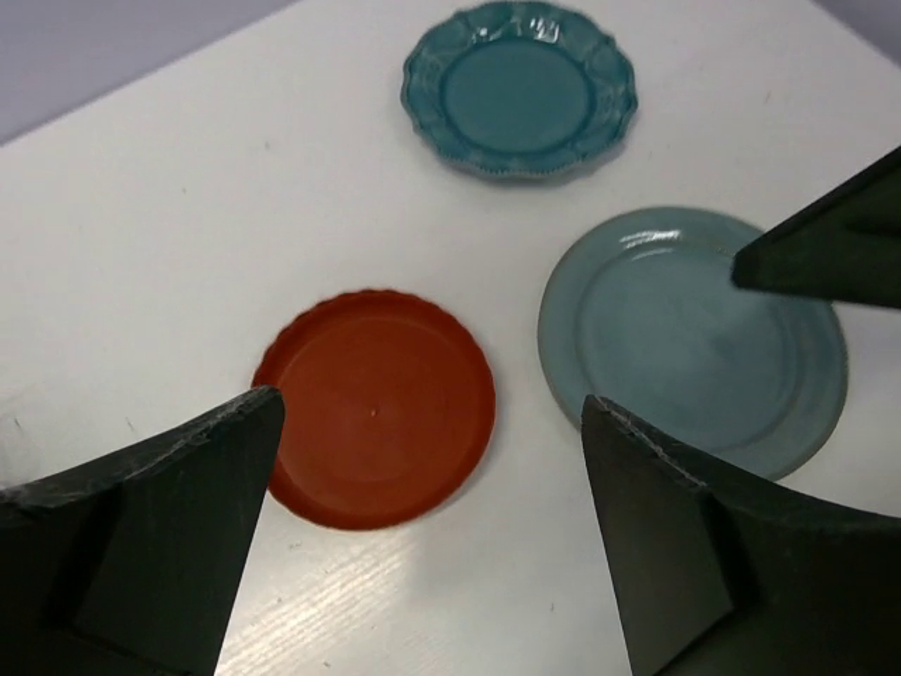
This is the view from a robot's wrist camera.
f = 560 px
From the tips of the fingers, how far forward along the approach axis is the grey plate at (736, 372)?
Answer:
Roughly 16.0 centimeters.
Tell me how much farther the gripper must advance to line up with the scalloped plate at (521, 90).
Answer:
Roughly 41.6 centimeters.
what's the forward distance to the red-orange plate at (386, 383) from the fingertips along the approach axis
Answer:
Roughly 15.5 centimeters.
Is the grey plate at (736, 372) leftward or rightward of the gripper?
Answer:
Right.
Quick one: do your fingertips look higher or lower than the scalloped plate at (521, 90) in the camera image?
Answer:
Lower.
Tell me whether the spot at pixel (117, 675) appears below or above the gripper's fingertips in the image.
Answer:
Below.
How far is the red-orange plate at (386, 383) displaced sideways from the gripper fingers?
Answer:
Left by 4.3 centimeters.
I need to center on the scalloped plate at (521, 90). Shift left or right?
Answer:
Right.
